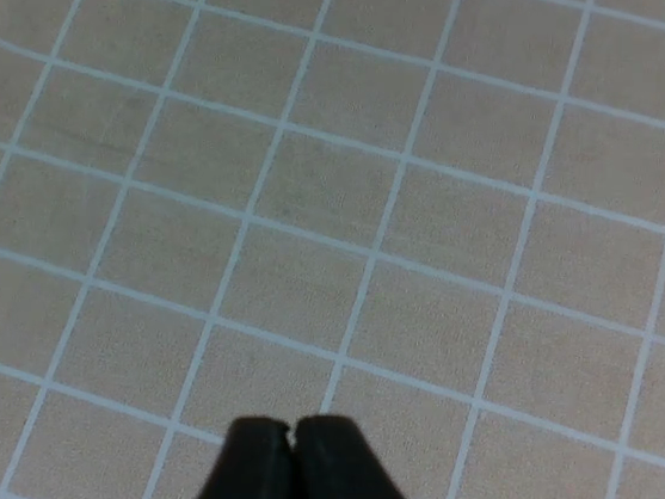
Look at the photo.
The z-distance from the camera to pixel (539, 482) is 366 millimeters.
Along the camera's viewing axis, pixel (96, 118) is 408 millimeters out.
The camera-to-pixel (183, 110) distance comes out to 408 millimeters.
